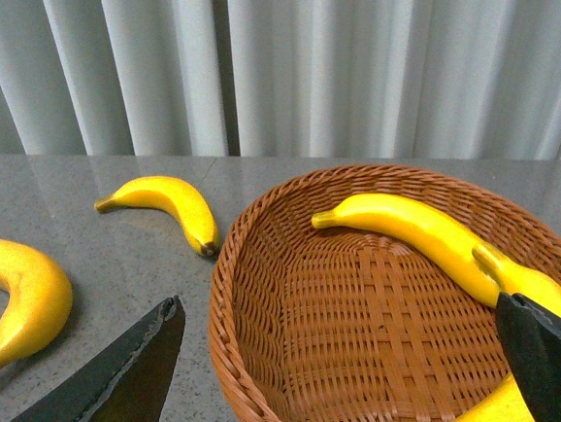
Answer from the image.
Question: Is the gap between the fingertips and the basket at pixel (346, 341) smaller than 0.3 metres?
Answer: yes

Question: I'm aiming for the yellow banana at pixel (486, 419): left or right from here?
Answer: right

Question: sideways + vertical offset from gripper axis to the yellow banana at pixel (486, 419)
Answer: right 0.083 metres, then down 0.106 metres

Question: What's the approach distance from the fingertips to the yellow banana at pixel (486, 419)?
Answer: approx. 0.035 metres

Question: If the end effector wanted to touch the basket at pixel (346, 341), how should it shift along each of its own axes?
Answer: right 0.027 metres, then down 0.144 metres, then forward 0.118 metres

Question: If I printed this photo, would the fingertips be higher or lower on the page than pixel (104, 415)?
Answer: higher

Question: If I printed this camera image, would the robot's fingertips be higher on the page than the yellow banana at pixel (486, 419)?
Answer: yes

